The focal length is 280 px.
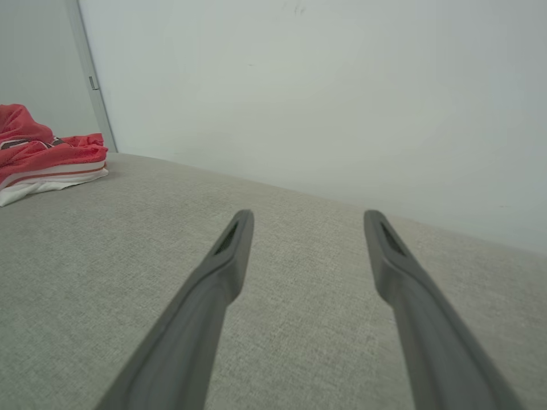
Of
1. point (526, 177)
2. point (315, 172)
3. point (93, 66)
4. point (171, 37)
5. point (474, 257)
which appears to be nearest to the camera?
point (474, 257)

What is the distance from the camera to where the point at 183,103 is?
2.316 ft

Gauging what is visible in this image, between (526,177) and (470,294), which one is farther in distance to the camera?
(526,177)

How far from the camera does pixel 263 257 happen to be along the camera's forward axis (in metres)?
0.252

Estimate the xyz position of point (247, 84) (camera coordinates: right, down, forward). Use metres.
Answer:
(-0.054, -0.252, 0.583)

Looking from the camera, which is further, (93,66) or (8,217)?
(93,66)

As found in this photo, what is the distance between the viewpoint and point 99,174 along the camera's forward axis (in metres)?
0.433

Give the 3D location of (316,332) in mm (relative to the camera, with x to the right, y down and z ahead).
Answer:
(28, 85, 181)

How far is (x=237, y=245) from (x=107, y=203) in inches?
12.82

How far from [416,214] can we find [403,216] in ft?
0.078

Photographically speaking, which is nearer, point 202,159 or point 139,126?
point 202,159

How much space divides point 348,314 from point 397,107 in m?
0.377

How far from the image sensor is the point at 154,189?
39.5 centimetres

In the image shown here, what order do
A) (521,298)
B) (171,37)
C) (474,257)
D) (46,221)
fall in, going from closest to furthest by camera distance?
(521,298)
(474,257)
(46,221)
(171,37)

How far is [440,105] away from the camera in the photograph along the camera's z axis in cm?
40.3

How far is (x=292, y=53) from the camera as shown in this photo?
0.504 metres

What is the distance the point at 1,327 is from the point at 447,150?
54.6cm

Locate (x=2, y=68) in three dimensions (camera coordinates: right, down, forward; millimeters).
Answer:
(-634, -321, 675)

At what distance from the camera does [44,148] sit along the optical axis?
387mm

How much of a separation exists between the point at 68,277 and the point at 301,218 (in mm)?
219

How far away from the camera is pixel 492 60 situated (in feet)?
1.141

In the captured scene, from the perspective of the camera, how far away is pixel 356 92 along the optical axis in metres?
0.466

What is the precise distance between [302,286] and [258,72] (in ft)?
1.568
